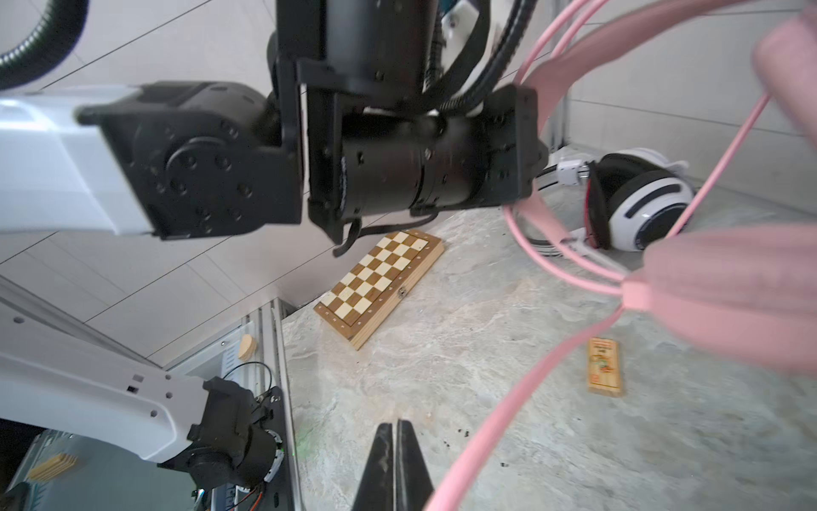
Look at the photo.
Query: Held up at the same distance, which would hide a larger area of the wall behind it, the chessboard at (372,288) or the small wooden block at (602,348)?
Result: The chessboard
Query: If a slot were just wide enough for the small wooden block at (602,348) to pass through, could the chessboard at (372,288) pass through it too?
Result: No
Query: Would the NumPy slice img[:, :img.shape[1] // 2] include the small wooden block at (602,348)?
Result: No
